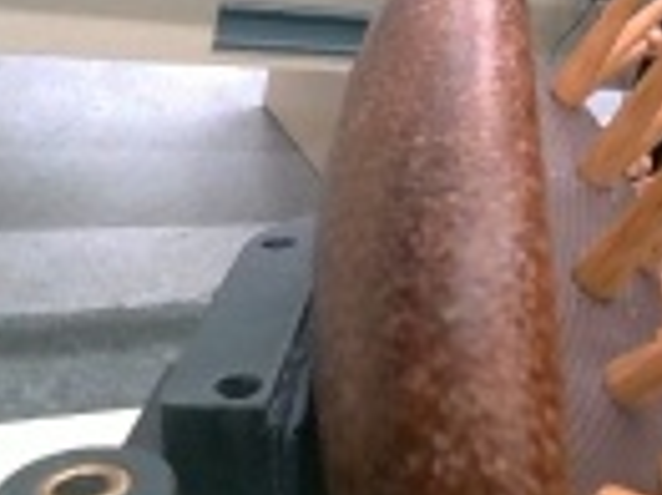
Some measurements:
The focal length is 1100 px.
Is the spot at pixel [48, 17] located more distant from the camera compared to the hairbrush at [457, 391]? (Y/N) Y
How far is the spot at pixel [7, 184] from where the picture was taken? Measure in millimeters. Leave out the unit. 1699
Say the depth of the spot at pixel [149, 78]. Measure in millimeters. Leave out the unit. 2120
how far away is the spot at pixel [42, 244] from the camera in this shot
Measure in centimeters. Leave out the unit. 158.4
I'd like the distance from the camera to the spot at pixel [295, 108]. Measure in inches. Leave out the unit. 79.2
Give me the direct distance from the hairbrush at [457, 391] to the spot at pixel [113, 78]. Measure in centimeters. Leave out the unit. 208.5
